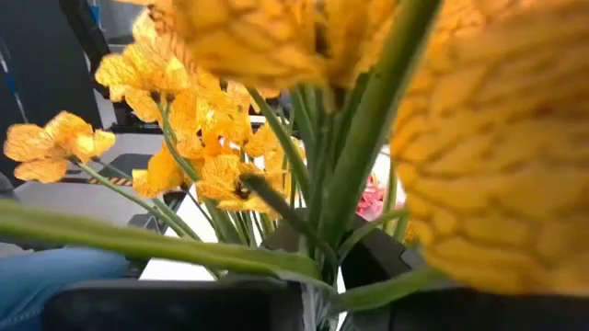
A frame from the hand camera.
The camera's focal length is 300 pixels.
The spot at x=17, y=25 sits 193 centimeters from the camera.
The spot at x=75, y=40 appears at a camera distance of 242 centimeters.
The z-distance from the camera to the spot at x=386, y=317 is 6 centimeters.
